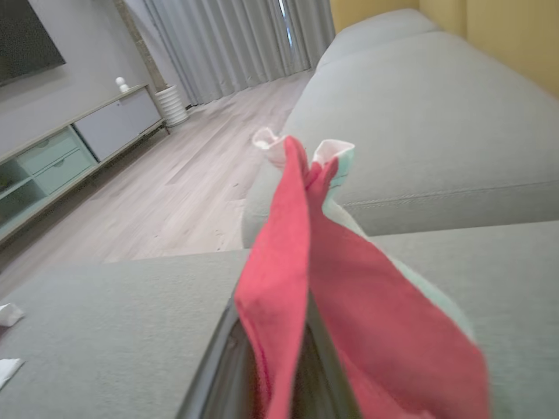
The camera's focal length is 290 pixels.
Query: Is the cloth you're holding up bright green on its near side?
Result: No, it's pinkish red.
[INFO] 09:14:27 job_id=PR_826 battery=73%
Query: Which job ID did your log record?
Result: The log recorded job ID PR_826.
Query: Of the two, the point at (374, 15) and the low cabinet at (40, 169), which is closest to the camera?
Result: the low cabinet at (40, 169)
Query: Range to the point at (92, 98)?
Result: ~2.53 meters
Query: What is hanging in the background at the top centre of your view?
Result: Grey curtains.
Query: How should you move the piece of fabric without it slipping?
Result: Keep a firm pinch on the fabric and lift it slowly so it doesn't slip or snag.
